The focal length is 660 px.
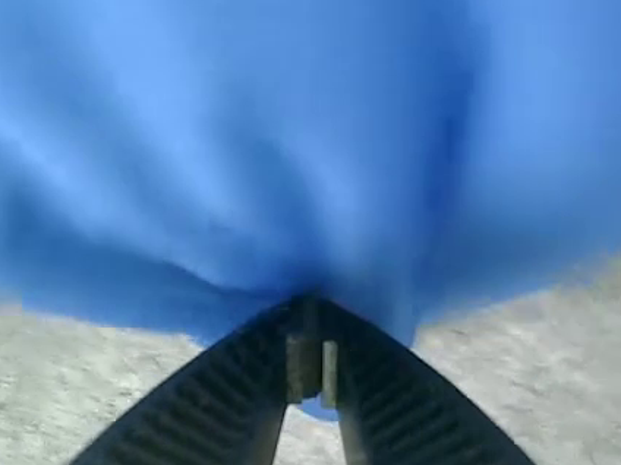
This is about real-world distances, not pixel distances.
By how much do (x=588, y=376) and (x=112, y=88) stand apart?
11.2 centimetres

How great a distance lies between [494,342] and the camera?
13.6cm

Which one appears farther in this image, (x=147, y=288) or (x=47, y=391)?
(x=47, y=391)

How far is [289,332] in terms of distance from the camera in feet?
0.396

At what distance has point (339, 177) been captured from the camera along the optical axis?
0.398 feet

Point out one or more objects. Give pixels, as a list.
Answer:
- blue shirt (320,79)

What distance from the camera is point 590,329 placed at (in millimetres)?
129

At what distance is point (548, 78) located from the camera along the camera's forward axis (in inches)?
4.04

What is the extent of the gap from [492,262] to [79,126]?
3.20 inches

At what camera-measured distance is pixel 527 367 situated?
0.139 metres

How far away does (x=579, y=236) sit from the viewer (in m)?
0.114

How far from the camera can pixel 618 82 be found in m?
0.100

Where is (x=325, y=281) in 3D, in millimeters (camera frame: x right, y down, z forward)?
(3, 10, 132)

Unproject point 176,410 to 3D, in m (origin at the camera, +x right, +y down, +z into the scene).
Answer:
(-0.020, 0.026, 0.101)

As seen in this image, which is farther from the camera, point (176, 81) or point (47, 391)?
point (47, 391)

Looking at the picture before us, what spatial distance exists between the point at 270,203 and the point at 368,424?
0.156 feet

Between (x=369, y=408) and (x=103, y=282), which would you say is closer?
(x=369, y=408)

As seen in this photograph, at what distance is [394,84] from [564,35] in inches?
1.11
